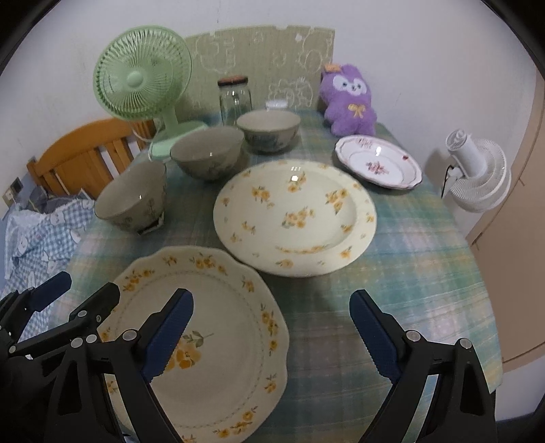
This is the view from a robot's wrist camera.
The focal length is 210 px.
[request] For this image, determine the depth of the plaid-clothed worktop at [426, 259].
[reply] 230mm
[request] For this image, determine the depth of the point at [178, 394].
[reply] 142mm
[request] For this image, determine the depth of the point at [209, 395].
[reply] 143mm
